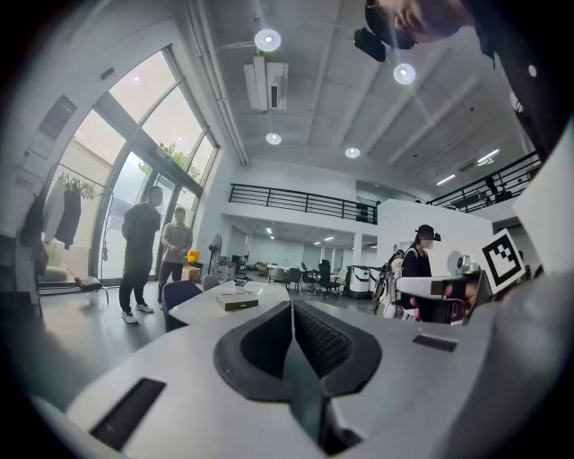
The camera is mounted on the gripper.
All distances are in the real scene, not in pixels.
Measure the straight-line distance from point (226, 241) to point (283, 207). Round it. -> 2.7 m
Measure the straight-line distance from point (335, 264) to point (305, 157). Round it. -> 5.6 m
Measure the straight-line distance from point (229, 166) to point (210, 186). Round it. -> 1.4 m
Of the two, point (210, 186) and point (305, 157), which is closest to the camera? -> point (210, 186)
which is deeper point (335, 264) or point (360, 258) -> point (335, 264)
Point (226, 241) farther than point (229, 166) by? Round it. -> 0.7 m
